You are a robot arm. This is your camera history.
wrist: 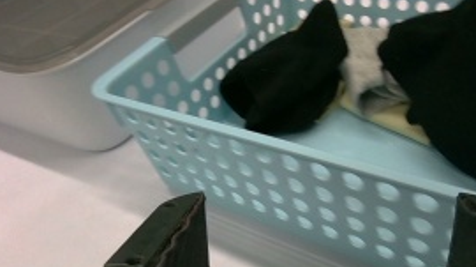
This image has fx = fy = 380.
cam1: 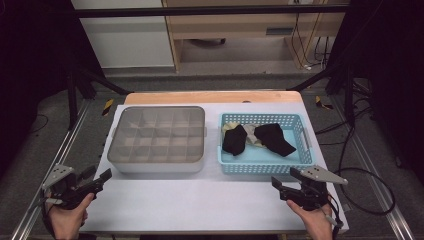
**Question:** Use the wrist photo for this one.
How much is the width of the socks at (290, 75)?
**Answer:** 9.2 cm

